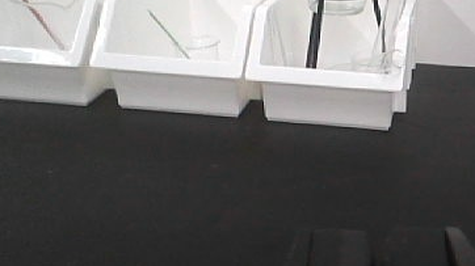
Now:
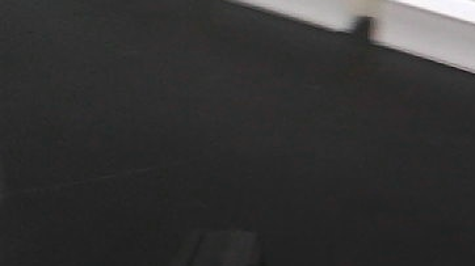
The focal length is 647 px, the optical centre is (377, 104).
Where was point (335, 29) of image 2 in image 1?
[231, 114]
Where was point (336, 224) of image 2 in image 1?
[249, 260]
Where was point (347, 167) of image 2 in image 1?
[253, 217]
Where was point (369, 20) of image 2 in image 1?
[259, 102]
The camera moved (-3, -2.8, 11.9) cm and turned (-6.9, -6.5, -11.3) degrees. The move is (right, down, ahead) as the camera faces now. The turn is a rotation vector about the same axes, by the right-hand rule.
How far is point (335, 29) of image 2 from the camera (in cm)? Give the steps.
In image 1: (231, 114)
Lens distortion: small
Corrected for the turn = (231, 114) rotated by (6.9, 6.5, 11.3) degrees = (314, 15)
Shift in x = 314 - 335 = -21 px
Pixels from centre = 314 - 377 = -63 px
Depth = (focal length * move right - pixels from centre * move ahead) / shift = (647 * (-3) - (-63) * 11.9) / (-21) = (-1941 - (-749.7)) / (-21) = -1191.3 / (-21) = 56.7 cm
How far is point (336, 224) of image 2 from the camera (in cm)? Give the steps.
In image 1: (249, 260)
Lens distortion: small
Corrected for the turn = (249, 260) rotated by (6.9, 6.5, 11.3) degrees = (306, 158)
Shift in y = 158 - 224 = -66 px
Pixels from centre = 158 - 104 = 54 px
Depth = (focal length * move down - pixels from centre * move ahead) / shift = (647 * (-2.8) - 54 * 11.9) / (-66) = (-1811.6 - 642.6) / (-66) = -2454.2 / (-66) = 37.2 cm
